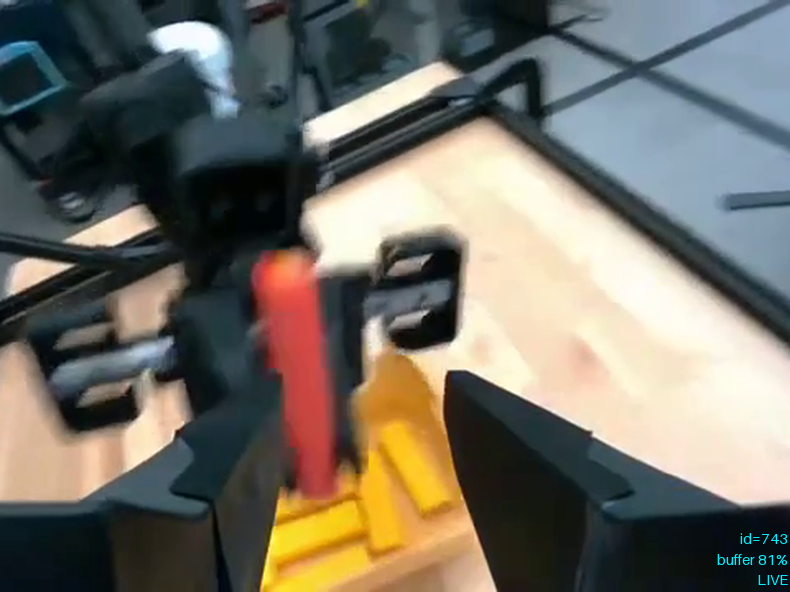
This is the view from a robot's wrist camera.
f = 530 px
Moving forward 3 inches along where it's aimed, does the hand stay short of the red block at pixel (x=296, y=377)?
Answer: No
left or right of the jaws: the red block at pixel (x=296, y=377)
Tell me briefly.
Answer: From what I can see, left.
